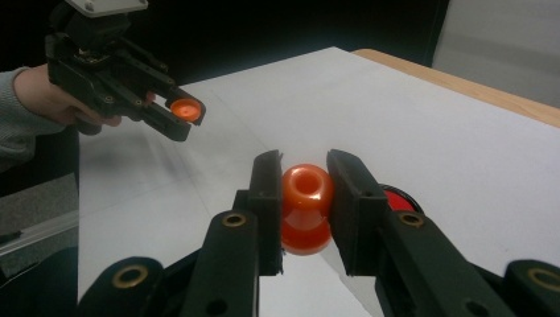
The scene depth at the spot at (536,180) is twenty-seven centimetres.
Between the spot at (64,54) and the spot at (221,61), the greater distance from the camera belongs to the spot at (221,61).
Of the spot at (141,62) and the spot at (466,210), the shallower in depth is the spot at (466,210).
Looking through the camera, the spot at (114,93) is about twenty-four centimetres away.
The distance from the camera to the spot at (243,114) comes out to forty-one centimetres.
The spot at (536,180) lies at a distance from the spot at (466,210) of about nine centimetres.
